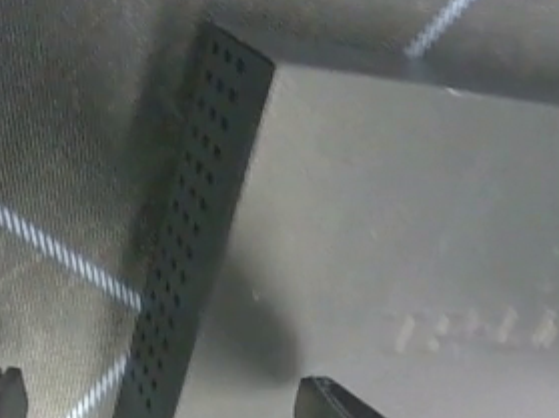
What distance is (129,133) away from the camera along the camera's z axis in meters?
0.143

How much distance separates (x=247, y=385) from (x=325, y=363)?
1.7 cm

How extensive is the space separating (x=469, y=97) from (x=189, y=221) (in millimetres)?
53

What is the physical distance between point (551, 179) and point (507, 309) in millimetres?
30

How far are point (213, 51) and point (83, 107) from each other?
0.025 m

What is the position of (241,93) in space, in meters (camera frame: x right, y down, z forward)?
(-0.007, -0.019, 0.131)

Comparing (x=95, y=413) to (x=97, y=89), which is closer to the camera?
(x=97, y=89)

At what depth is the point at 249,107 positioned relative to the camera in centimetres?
12.8

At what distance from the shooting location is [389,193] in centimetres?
14.4

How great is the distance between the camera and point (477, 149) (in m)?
0.150

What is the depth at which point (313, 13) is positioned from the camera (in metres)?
0.152

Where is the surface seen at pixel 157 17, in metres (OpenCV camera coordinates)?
(-0.021, -0.033, 0.137)

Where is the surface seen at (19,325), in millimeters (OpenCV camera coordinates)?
(-52, 23, 150)

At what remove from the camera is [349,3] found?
154mm

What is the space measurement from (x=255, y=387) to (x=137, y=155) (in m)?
0.050

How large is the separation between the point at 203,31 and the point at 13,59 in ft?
0.111

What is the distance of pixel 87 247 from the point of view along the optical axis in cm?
14.9

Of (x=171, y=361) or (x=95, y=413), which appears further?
(x=95, y=413)

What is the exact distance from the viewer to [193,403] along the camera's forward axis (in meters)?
0.145

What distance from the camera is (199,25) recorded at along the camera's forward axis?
14.1 cm
